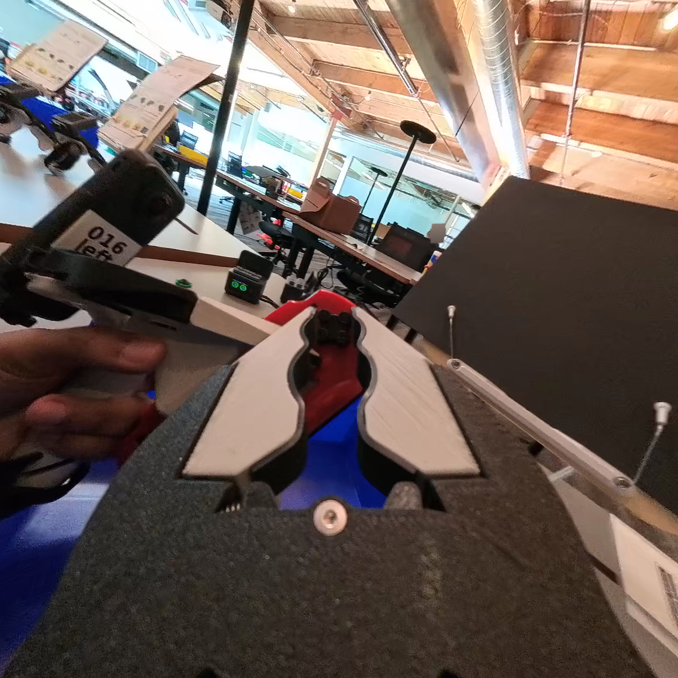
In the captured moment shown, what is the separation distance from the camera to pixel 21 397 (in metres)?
0.135

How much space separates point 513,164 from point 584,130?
872 mm

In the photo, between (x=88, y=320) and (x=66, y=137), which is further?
(x=66, y=137)

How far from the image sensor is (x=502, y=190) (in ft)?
1.463

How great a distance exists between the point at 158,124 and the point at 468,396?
127.6 centimetres

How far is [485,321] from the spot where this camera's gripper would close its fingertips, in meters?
0.314

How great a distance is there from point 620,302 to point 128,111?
1.490 metres

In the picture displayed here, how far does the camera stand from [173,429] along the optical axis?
0.073 meters

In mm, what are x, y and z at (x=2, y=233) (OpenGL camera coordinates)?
(-524, 165, -443)

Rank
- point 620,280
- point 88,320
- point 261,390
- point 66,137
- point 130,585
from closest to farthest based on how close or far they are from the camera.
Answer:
1. point 130,585
2. point 261,390
3. point 620,280
4. point 88,320
5. point 66,137

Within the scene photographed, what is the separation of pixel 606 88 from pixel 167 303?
491.8 cm

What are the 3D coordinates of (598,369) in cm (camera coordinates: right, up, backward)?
(29.2, -3.4, -32.0)

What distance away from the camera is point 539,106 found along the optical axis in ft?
14.109

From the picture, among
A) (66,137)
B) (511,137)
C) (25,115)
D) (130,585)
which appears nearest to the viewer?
(130,585)

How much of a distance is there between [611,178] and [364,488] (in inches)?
269.10

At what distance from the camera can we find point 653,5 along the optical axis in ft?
8.072

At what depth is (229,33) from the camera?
458.2 cm

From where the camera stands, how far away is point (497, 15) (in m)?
2.227

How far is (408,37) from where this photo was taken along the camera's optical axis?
260.3 centimetres

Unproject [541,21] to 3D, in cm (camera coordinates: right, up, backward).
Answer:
(216.2, 339.4, -303.6)

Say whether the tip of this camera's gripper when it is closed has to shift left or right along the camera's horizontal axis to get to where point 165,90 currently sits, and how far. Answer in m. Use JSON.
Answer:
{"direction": "left", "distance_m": 0.603}

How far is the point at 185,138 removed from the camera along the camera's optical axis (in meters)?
4.514

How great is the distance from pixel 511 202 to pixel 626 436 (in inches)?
13.40

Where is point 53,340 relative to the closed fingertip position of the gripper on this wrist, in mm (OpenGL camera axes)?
(-132, -15, 22)

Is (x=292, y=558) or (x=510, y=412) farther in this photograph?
(x=510, y=412)

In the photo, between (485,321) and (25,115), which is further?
(25,115)

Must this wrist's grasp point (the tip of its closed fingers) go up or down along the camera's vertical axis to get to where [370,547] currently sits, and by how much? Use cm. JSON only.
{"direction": "down", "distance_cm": 5.0}
